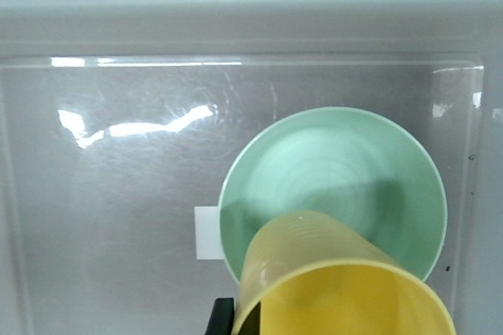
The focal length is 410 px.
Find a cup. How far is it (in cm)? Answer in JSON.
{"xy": [333, 295], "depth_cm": 23.3}
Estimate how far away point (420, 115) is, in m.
0.245
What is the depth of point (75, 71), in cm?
24.1
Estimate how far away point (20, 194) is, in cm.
25.7
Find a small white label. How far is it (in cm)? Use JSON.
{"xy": [208, 227], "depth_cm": 26.0}
